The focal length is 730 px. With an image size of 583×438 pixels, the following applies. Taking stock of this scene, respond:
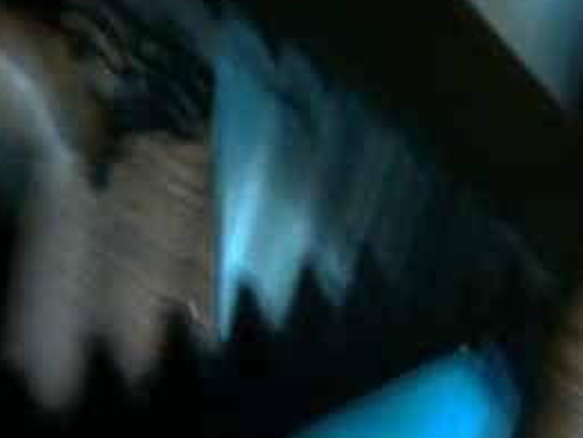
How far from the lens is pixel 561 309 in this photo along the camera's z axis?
103mm

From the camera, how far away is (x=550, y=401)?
4.24 inches

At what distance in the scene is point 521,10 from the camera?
0.098 meters

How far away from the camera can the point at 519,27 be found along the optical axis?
9.9cm

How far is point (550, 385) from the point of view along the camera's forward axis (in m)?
0.107
